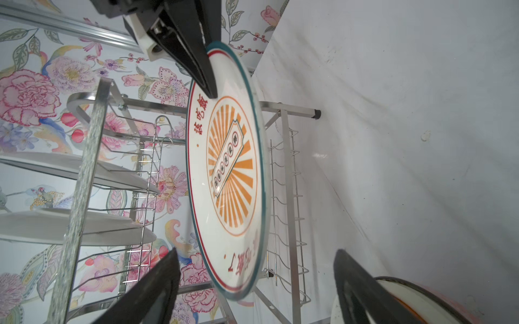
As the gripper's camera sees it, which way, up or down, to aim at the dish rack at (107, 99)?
Up.
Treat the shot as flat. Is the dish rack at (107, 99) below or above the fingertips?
Above.
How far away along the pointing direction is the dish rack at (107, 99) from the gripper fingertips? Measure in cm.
16.6 cm.
